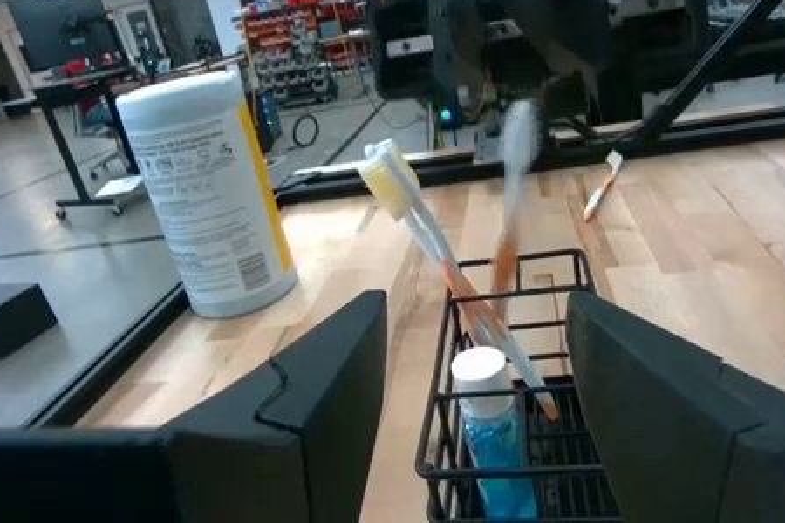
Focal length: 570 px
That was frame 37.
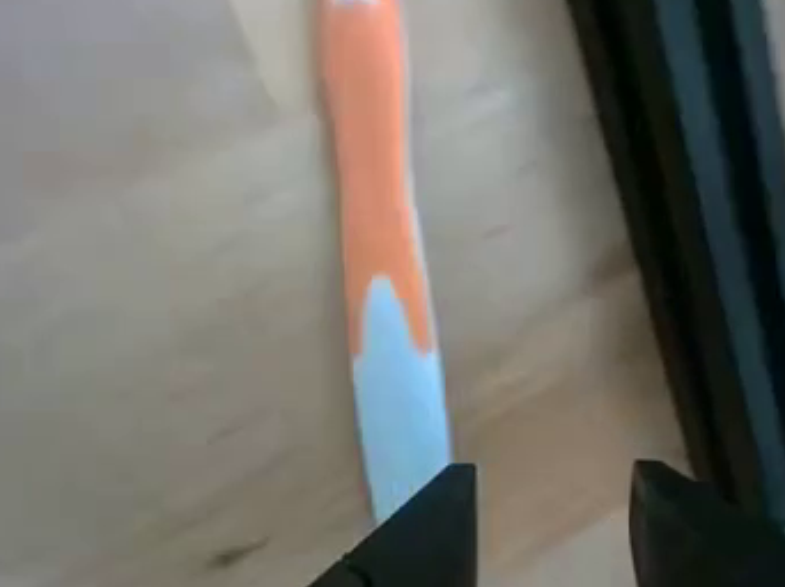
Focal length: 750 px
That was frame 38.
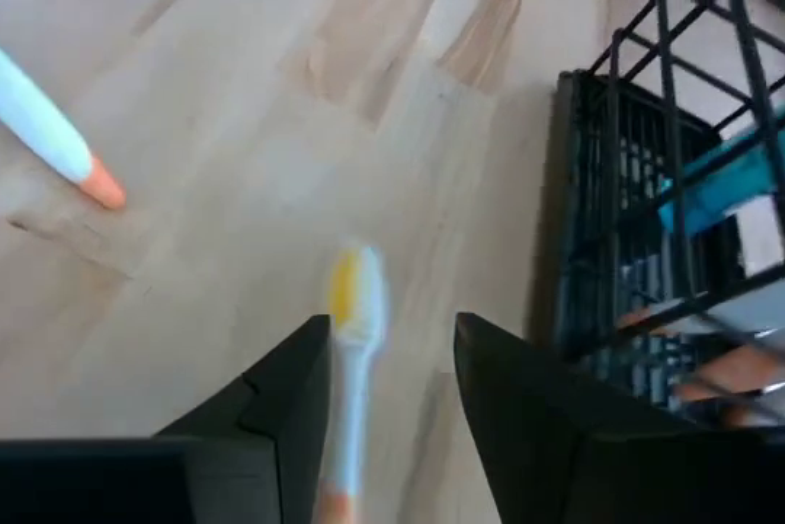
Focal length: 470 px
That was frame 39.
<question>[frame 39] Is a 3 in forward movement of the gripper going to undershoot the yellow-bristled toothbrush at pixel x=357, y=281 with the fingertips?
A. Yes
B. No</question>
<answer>B.</answer>
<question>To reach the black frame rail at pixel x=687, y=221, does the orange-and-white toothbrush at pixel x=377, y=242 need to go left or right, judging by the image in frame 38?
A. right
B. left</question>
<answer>A.</answer>
